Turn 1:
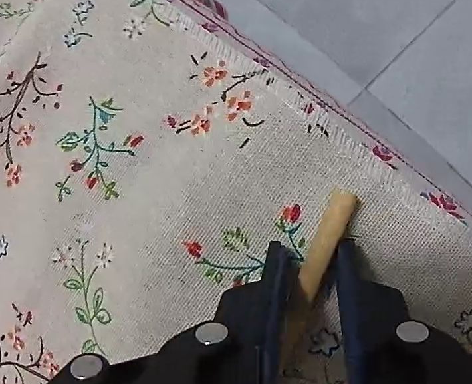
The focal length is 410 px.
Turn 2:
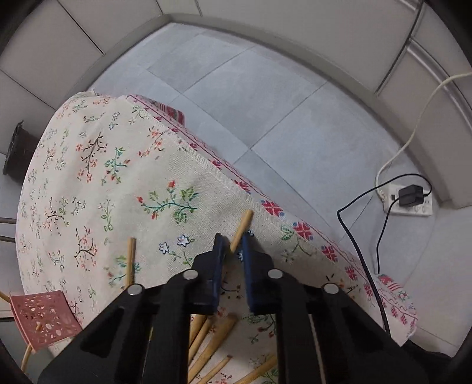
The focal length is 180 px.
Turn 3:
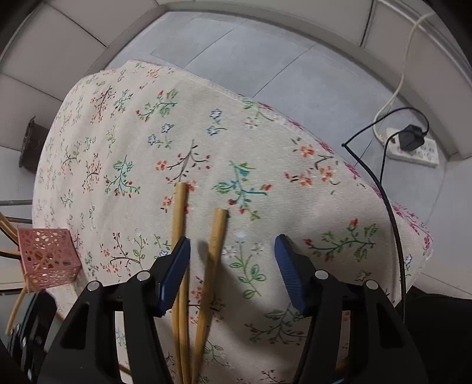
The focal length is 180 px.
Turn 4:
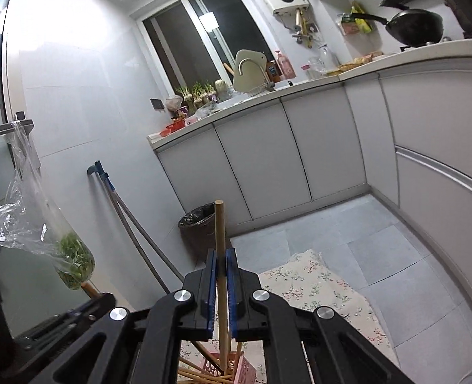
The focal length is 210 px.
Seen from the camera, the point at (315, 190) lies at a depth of 122.3 cm.
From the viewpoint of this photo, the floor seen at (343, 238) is 95.5 cm away.
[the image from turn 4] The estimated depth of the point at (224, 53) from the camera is 156.9 cm.
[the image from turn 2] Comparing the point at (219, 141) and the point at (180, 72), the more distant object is the point at (180, 72).
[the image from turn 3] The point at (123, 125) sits 17.0 cm from the camera.
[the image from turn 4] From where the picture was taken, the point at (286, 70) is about 145.5 cm away.
